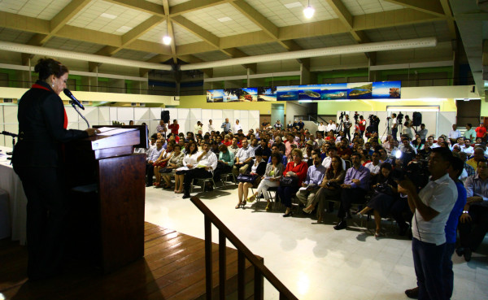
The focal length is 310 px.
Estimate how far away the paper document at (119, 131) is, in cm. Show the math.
Edges: (97, 129), (136, 129)
True span across the line of sight ≈ 26.9 cm
Span in pixels = 136 − 97 = 39 px
Distance = focal length × true span / span in pixels = 310 × 26.9 / 39 = 213.8 cm
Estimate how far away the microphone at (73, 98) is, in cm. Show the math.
Edges: (64, 88), (83, 110)
True span across the line of sight ≈ 19.1 cm
Span in pixels = √((83 − 64)² + (110 − 88)²) = 29 px
Distance = focal length × true span / span in pixels = 310 × 19.1 / 29 = 204.2 cm
